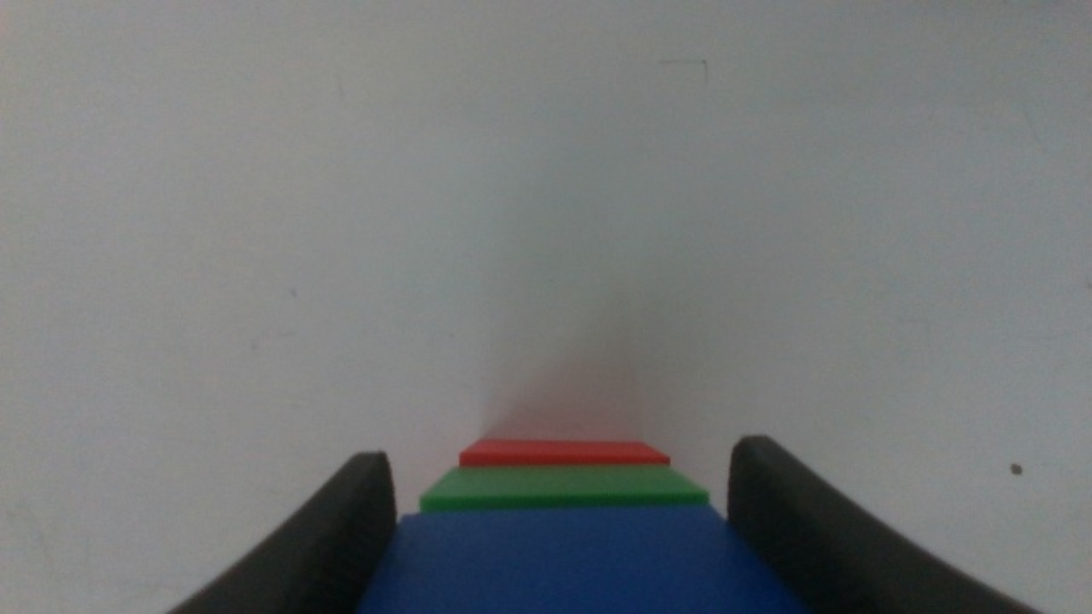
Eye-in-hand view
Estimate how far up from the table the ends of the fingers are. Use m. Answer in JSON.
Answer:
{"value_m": 0.114}
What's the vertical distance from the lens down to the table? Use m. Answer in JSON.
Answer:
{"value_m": 0.235}
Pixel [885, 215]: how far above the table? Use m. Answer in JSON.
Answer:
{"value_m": 0.000}
